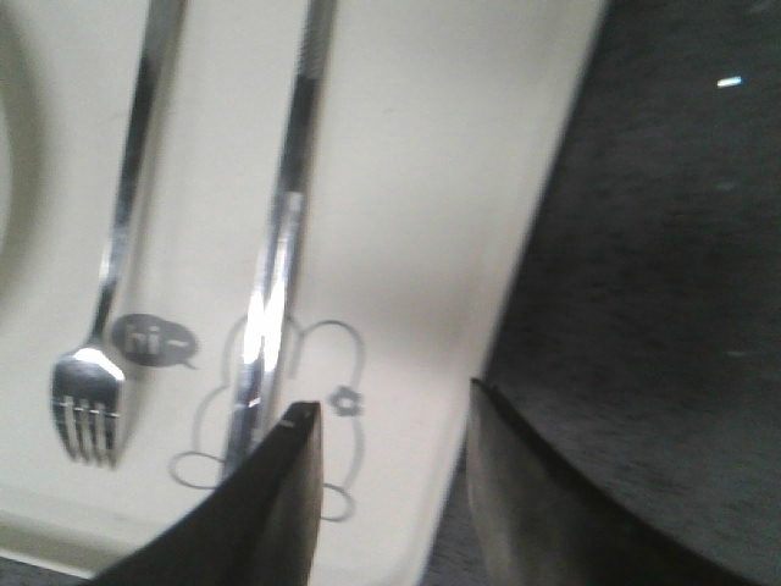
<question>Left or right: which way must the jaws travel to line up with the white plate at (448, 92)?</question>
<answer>My answer: right.</answer>
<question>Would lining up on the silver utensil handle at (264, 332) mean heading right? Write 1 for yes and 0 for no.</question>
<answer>0</answer>
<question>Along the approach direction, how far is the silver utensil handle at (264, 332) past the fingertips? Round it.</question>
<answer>Something like 9 centimeters.</answer>
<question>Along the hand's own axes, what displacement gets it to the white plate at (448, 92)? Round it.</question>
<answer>The fingertips will meet the white plate at (448, 92) after a gripper-frame move of 2 centimeters to the right, 6 centimeters up and 10 centimeters forward.</answer>
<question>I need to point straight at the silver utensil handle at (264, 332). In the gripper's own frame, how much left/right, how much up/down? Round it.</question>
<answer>You'd move 5 centimeters to the left and 2 centimeters down.</answer>
